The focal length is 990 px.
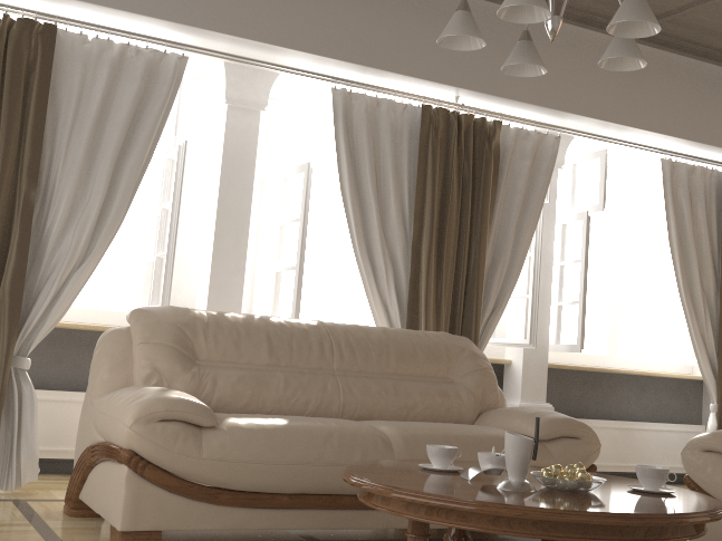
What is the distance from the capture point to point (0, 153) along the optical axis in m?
4.57

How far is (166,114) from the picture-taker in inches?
197

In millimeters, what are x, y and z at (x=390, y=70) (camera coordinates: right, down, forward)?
(159, -1097, 5383)

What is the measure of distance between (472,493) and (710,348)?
172 inches

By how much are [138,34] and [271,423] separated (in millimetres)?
2192

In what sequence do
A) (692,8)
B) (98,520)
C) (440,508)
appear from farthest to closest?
(692,8), (98,520), (440,508)

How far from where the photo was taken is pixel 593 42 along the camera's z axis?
604 centimetres

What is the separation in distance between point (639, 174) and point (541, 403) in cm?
216

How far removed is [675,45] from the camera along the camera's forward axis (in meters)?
6.24

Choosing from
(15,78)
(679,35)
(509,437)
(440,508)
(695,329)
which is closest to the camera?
(440,508)

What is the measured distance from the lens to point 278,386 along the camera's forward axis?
428 cm

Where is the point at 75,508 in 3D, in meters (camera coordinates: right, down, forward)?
(-1.17, 0.97, 4.13)

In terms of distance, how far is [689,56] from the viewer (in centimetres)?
637

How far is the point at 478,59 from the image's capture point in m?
5.65

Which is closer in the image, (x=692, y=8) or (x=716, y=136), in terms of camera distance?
(x=692, y=8)

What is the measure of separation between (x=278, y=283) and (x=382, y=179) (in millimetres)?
861

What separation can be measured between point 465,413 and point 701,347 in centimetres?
258

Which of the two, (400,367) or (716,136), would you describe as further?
(716,136)

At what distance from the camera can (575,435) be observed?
435 cm

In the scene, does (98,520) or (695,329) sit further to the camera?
(695,329)

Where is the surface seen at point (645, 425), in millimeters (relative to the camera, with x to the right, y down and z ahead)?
(2035, 1106, 7101)

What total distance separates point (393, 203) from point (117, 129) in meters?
1.57

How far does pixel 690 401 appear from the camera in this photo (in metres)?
7.45
